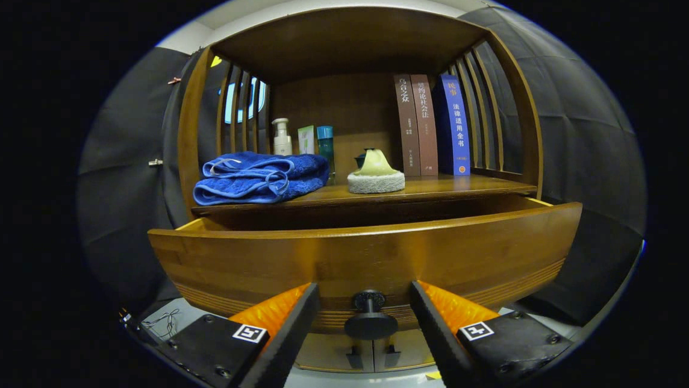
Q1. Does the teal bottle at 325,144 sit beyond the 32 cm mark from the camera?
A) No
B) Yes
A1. B

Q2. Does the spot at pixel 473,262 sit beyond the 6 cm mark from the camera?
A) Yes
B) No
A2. A

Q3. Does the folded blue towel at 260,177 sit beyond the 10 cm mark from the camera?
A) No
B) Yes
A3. B

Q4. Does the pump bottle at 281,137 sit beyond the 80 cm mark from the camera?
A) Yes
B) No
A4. B

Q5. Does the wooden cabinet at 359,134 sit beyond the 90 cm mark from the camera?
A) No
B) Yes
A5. A

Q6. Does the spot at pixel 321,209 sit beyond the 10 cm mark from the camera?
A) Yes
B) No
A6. A

